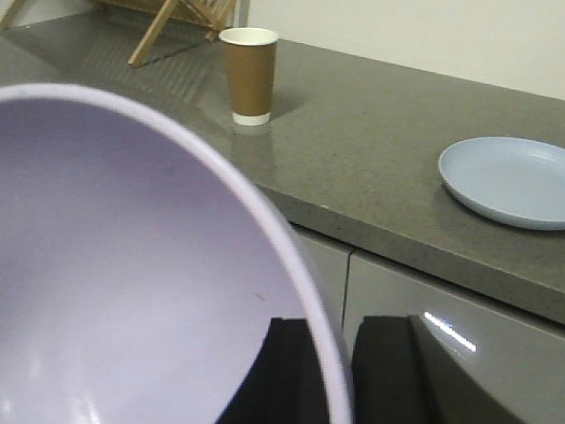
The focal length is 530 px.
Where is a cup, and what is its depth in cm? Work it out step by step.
Position in the image: (250, 45)
Opposite edges: (249, 27), (249, 125)
Span in the image = 125 - 27 = 98 px
Physical span ~ 15.2 cm
Distance from the camera = focal length * physical span / span in the image = 530 * 15.2 / 98 = 82.2 cm
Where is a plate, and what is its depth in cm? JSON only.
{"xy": [520, 182], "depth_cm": 71.4}
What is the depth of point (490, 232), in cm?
61.8
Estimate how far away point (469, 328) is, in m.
0.62
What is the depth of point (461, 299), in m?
0.61
